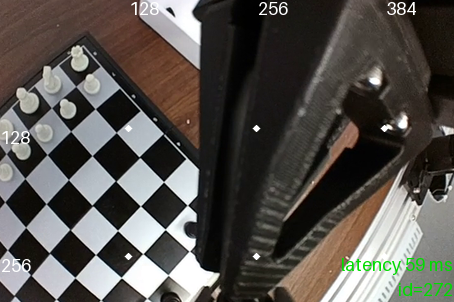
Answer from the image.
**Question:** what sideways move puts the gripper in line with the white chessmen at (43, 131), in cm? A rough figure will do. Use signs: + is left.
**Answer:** +18

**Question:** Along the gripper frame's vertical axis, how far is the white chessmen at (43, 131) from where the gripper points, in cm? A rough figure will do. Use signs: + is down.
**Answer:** -2

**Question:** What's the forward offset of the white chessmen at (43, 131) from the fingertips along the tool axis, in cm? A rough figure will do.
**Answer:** 13

